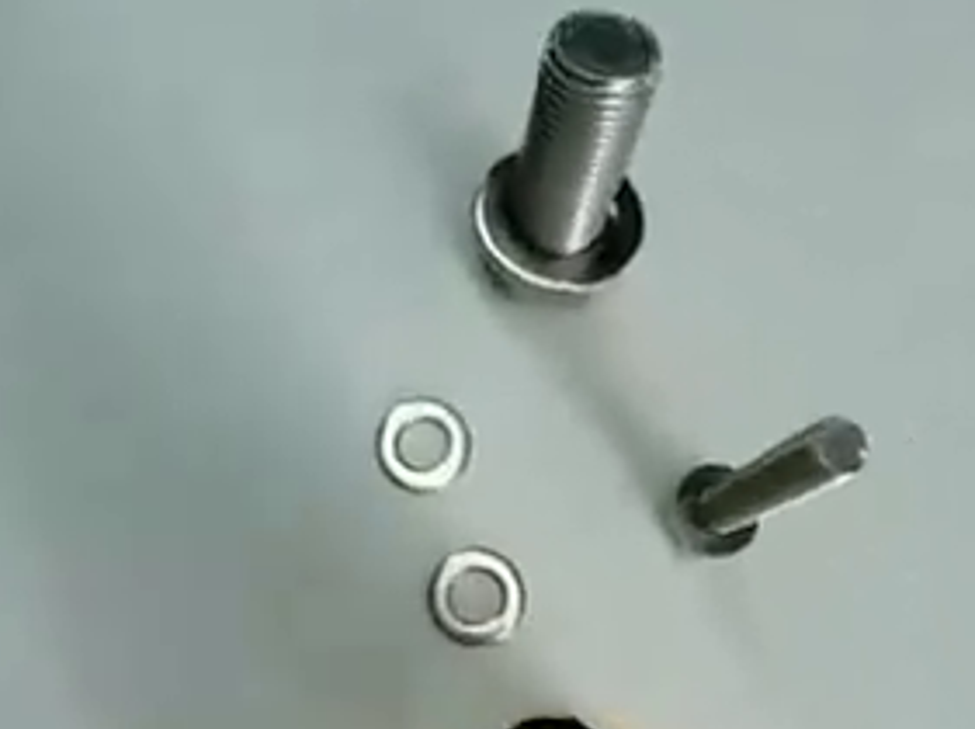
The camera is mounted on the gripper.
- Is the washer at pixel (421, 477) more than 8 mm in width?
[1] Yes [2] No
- 1
